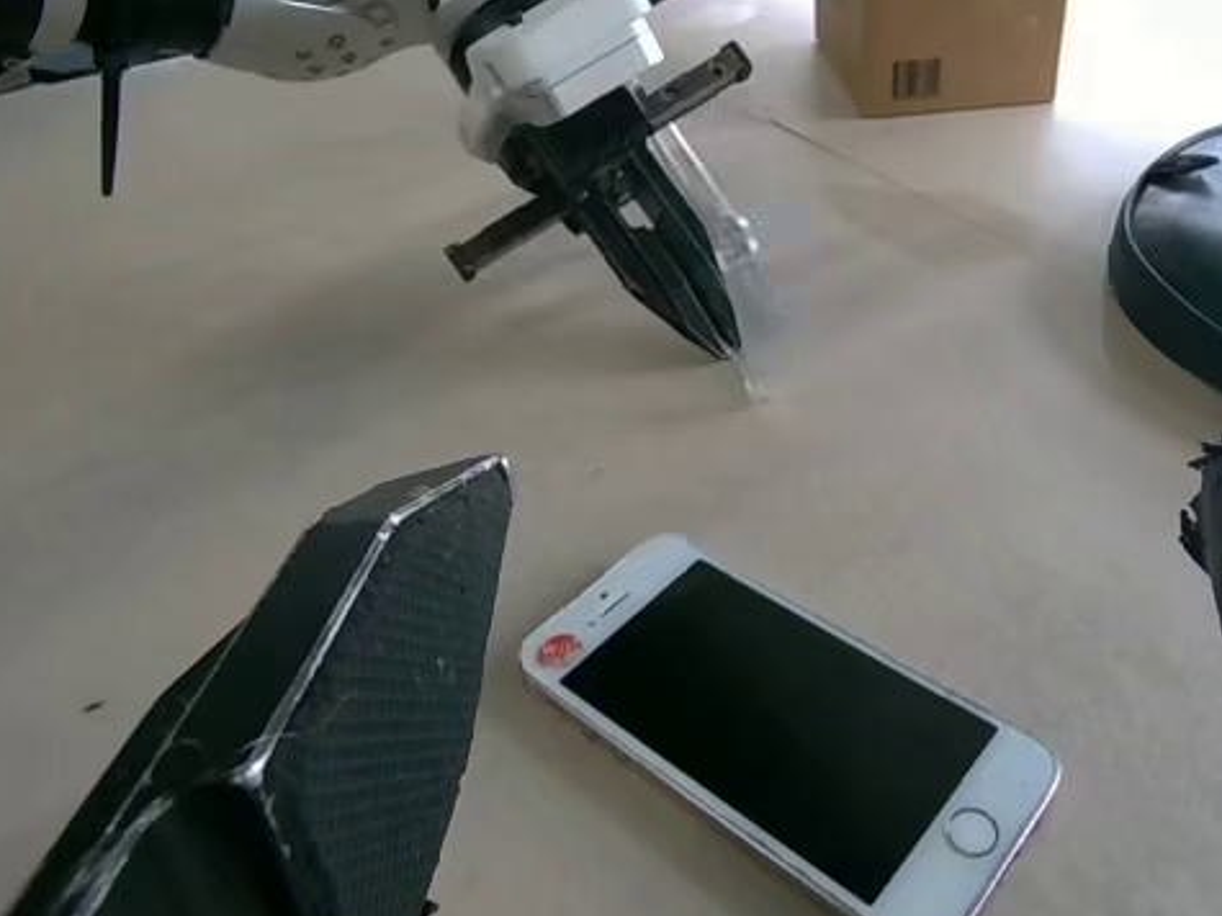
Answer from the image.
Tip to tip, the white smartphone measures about 12 centimetres.
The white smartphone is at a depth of 21 centimetres.
